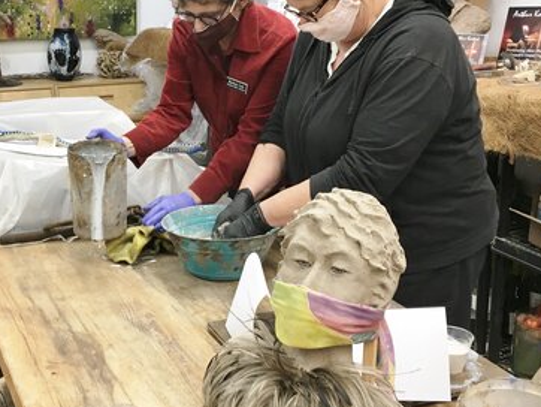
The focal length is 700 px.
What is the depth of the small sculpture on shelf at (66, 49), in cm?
452.3
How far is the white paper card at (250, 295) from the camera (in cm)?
114.1
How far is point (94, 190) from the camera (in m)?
1.585
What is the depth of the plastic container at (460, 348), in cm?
106.2
